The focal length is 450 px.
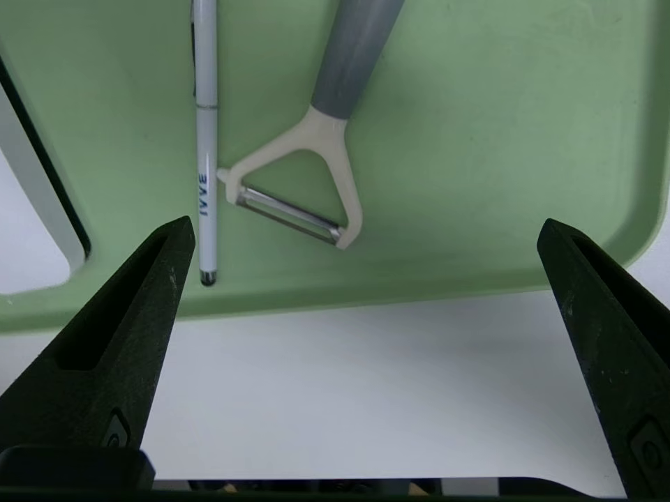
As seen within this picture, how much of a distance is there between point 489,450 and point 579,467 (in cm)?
5.4

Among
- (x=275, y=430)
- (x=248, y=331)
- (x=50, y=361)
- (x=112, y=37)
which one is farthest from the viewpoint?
(x=275, y=430)

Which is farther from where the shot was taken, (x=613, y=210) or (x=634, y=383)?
(x=613, y=210)

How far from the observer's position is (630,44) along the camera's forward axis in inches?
6.88

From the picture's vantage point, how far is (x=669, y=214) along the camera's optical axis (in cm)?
20.2

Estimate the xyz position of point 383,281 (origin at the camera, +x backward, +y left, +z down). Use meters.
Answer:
(-0.230, -0.024, 0.015)

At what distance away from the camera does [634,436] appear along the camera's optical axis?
0.261ft

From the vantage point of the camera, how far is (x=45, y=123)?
0.216 metres

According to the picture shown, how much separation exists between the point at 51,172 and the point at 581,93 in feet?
0.818

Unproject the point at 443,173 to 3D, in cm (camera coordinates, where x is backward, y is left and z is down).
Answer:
(-20.4, -4.9, -3.5)

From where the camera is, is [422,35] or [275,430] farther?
[275,430]

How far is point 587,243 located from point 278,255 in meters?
0.153

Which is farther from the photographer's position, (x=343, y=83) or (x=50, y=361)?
(x=343, y=83)

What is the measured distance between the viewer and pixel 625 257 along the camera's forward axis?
0.204 metres

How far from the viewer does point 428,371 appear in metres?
0.254

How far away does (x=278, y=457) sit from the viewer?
0.980 feet

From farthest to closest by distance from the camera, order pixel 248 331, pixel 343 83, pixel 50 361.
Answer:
pixel 248 331, pixel 343 83, pixel 50 361

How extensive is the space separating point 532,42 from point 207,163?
0.145m

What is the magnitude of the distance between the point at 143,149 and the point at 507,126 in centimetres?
16.7

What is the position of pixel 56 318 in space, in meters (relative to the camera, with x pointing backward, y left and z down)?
(-0.265, 0.166, 0.040)

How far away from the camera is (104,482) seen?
53 mm

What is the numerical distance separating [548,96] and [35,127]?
0.775 ft

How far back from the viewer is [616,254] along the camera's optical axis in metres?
0.207
